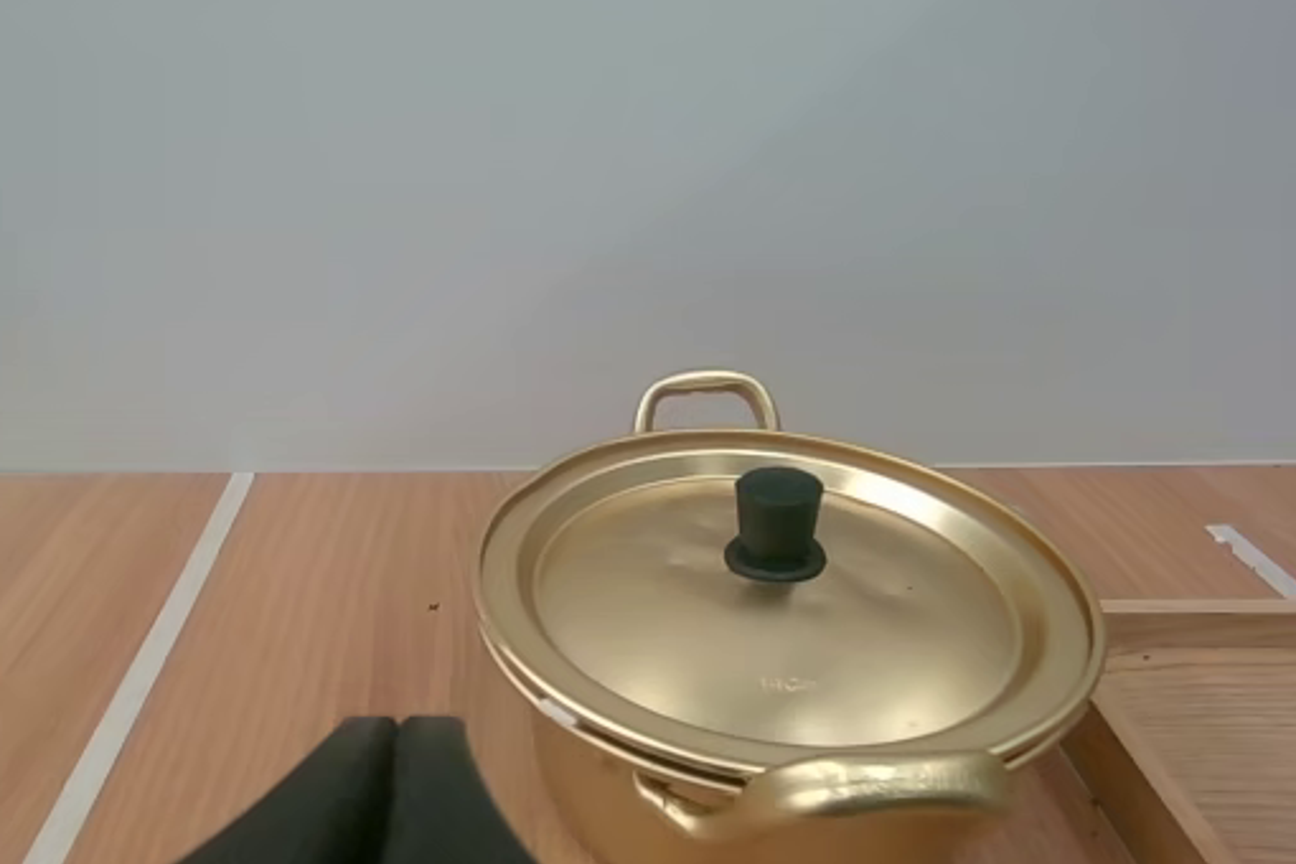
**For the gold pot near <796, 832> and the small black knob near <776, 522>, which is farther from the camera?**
small black knob

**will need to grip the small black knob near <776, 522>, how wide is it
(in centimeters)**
2.1

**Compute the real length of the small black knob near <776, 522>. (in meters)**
0.033

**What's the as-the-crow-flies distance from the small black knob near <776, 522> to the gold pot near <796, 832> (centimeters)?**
8.1

